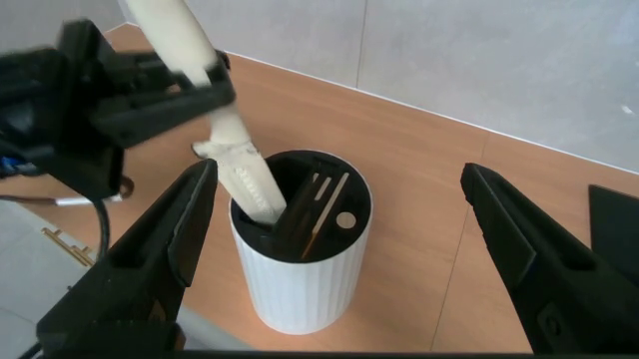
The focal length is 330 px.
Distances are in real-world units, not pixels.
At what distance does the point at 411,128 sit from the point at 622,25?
348 millimetres

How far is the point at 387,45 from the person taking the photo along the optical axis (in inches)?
25.64

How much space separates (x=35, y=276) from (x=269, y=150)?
89.3 centimetres

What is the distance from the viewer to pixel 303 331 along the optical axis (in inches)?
16.51

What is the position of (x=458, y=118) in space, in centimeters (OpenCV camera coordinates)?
(29.3, -12.9, 67.6)

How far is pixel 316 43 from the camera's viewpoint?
72.6 cm

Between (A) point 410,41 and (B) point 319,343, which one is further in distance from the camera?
(A) point 410,41

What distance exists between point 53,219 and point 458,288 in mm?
671

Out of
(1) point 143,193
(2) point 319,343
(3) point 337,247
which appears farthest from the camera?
(1) point 143,193

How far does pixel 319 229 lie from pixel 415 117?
0.479m

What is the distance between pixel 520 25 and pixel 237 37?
623mm

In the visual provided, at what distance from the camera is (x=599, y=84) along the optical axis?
1.709 feet

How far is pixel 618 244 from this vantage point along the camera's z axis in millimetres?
525

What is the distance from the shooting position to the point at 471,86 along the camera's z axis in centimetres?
62.1

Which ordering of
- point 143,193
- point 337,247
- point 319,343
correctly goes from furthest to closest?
point 143,193
point 319,343
point 337,247

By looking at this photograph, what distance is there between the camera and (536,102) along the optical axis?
0.584m

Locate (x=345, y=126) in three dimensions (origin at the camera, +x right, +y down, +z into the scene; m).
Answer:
(0.060, -0.117, 0.707)

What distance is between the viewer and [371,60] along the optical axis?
2.263 ft

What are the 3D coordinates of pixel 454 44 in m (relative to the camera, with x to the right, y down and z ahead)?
(0.248, -0.247, 0.587)

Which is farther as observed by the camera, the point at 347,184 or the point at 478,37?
the point at 478,37

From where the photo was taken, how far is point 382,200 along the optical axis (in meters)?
0.588

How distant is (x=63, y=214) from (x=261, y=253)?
18.43 inches

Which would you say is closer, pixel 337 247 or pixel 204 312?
pixel 337 247
